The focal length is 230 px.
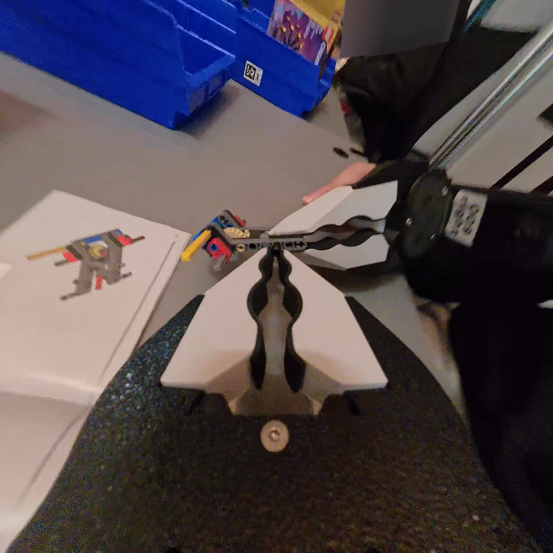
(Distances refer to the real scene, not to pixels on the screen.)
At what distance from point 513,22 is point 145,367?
4.33 m

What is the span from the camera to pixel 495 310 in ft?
0.88

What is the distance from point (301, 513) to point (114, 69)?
371mm

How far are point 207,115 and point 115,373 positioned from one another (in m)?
0.36

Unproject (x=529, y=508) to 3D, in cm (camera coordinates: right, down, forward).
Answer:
(19.2, 17.6, 17.6)

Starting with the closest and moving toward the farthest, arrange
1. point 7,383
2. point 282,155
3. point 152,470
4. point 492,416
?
point 152,470, point 7,383, point 492,416, point 282,155

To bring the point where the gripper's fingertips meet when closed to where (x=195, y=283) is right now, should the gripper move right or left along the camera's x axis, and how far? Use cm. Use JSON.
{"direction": "left", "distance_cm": 6.3}

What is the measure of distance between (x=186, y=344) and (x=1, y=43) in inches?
16.00

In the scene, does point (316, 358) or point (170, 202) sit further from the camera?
point (170, 202)

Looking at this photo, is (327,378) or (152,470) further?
(327,378)

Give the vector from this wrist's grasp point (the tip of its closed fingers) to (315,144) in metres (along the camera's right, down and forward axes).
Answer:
(0.072, -0.228, 0.272)

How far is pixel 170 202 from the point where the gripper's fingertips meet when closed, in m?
0.13

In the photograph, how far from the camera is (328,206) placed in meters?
0.16

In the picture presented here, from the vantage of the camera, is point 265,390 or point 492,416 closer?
point 265,390

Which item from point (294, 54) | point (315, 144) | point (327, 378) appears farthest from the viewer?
point (294, 54)

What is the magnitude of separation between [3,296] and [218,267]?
120mm

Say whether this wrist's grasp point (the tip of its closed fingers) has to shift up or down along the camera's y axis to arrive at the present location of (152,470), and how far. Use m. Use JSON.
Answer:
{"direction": "down", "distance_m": 0.052}

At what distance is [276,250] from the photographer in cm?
14.6

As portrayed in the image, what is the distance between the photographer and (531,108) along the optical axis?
2369mm

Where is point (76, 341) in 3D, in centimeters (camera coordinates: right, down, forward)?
(-11.4, 3.7, 13.2)

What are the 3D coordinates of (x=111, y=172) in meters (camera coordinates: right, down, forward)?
(-0.152, -0.096, 0.214)

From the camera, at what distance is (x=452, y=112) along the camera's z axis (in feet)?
9.76

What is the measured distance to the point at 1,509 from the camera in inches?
3.22

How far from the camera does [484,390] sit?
0.23 metres

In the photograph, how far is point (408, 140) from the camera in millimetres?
954

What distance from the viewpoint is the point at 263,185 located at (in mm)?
290

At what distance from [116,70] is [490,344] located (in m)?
0.49
